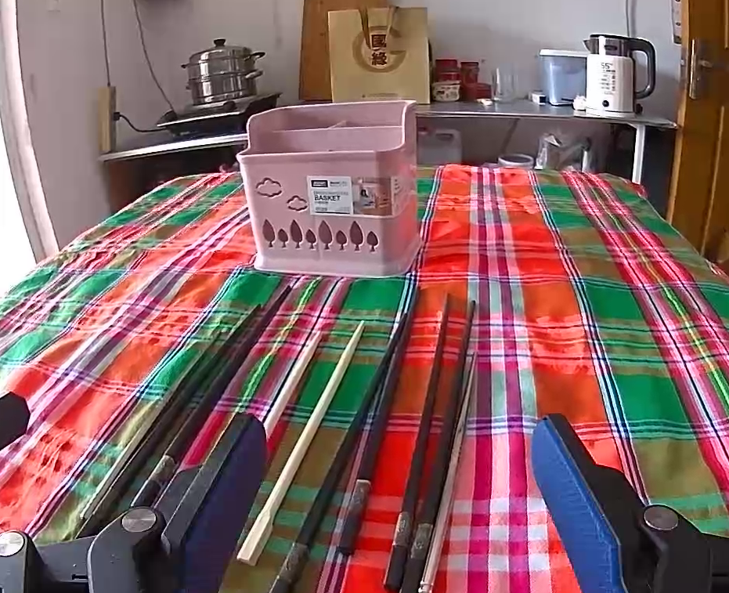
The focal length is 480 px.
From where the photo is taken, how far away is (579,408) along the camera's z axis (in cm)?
25.0

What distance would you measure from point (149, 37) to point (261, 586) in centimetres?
200.4

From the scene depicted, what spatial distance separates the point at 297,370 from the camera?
30.4 centimetres

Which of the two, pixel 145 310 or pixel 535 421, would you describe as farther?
pixel 145 310

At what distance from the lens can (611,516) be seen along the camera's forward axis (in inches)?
2.80

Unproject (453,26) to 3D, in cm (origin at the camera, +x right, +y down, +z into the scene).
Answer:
(30.7, -97.4, 152.0)

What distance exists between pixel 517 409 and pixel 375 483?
9.1cm

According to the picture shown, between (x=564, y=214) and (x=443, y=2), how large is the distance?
1.360 metres

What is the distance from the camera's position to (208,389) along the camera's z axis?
29.3 cm

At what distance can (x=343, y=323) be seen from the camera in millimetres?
353

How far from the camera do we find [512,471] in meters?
0.217

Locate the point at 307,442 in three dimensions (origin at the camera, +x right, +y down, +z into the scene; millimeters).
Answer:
(-31, 78, 249)

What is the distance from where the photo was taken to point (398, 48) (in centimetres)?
135.7

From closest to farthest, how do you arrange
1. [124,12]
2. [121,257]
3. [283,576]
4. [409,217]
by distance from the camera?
[283,576] → [409,217] → [121,257] → [124,12]

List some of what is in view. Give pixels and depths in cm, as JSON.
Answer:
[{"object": "pink basket", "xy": [333, 198], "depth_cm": 39.5}]

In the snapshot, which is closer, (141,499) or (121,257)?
(141,499)

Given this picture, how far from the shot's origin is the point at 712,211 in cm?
122.8

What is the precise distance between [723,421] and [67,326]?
20.15 inches
